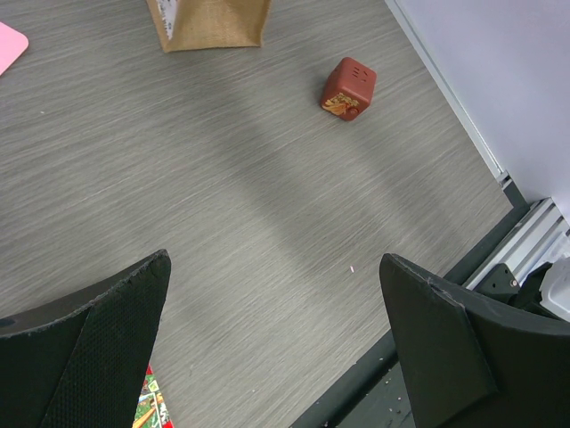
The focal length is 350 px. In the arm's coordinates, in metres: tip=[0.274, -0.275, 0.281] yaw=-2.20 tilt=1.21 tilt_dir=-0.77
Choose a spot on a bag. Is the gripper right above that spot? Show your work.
Bag: at (189, 24)
Spot straight below the gripper: (194, 299)
Offset right in the image ≈ -0.037 m
Offset up in the image ≈ 0.328 m
Image right, in the arm's axes = (cos(yaw), sin(yaw)) = (cos(-2.20), sin(-2.20)) = (-0.589, -0.808)
Image up, in the arm's axes = (-sin(yaw), cos(yaw)) = (0.808, -0.589)
Move = offset right · image right + offset up · image up = -0.037 · (-0.589, -0.808) + 0.328 · (0.808, -0.589) = (0.287, -0.163) m
Goal = tip + move = (0.274, -0.275) + (0.287, -0.163) = (0.561, -0.438) m
Length of the move = √(0.287² + (-0.163)²) = 0.330 m
Lined up (within 0.02 m)? 0.330 ≥ 0.02, so no
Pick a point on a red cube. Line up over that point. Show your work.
Red cube: at (349, 88)
Spot straight below the gripper: (194, 299)
Offset right in the image ≈ 0.172 m
Offset up in the image ≈ 0.272 m
Image right, in the arm's axes = (cos(yaw), sin(yaw)) = (cos(-2.20), sin(-2.20)) = (-0.589, -0.808)
Image up, in the arm's axes = (-sin(yaw), cos(yaw)) = (0.808, -0.589)
Move = offset right · image right + offset up · image up = 0.172 · (-0.589, -0.808) + 0.272 · (0.808, -0.589) = (0.118, -0.299) m
Goal = tip + move = (0.274, -0.275) + (0.118, -0.299) = (0.392, -0.574) m
Length of the move = √(0.118² + (-0.299)²) = 0.321 m
Lined up to begin with (within 0.02 m)? 0.321 ≥ 0.02, so no
